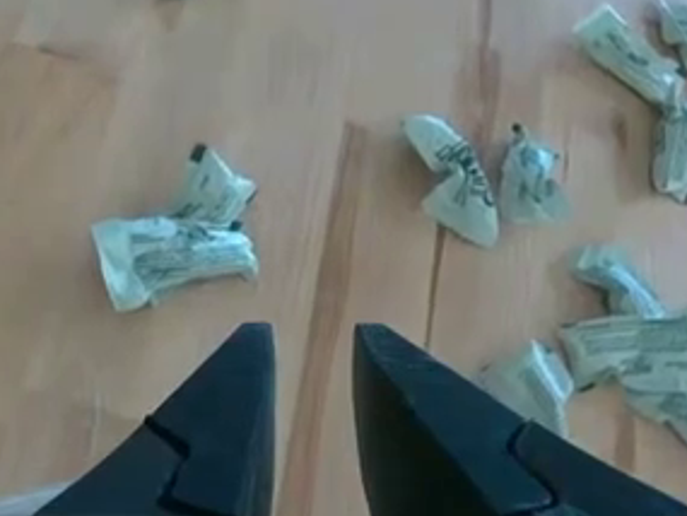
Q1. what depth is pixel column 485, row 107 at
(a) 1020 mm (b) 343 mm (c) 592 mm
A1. (b)

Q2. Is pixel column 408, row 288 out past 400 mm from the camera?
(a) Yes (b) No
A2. (b)

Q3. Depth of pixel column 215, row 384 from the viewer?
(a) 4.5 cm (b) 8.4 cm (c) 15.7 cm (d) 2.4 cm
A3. (b)

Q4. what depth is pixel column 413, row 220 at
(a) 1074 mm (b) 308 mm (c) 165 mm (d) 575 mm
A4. (b)

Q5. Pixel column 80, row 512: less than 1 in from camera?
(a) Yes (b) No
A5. (b)

